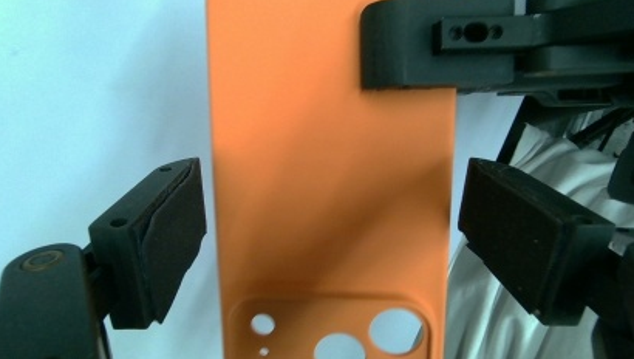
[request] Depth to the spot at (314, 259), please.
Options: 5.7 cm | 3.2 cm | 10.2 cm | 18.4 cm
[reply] 10.2 cm
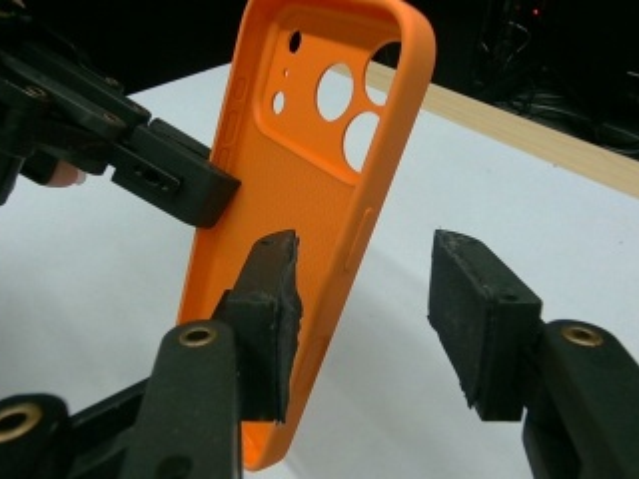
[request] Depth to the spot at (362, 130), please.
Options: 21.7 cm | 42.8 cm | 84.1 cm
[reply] 42.8 cm
